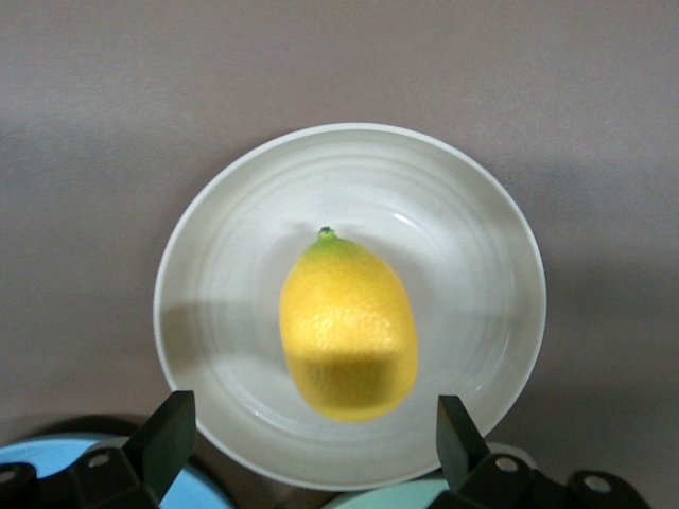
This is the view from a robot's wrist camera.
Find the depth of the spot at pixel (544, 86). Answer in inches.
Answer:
8.2 in
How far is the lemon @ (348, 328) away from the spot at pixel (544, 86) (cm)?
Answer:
16.0 cm
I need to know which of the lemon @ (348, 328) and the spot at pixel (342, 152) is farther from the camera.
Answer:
The spot at pixel (342, 152)
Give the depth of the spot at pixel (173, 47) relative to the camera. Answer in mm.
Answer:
194 mm
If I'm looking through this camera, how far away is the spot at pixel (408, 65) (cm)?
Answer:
20.3 cm
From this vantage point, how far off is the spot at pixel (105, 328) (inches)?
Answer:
8.9 in
